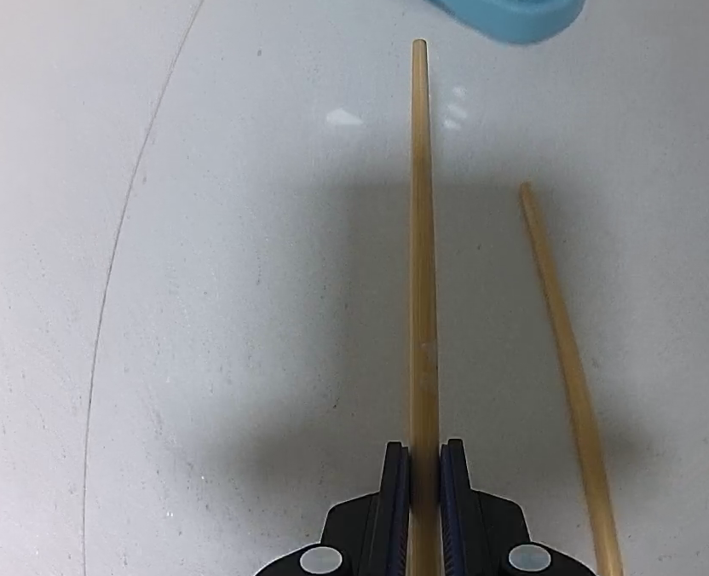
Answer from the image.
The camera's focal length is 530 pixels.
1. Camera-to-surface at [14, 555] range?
roughly 14.8 centimeters
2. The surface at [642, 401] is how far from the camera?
roughly 15.7 centimeters
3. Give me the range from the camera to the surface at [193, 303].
roughly 17.7 centimeters
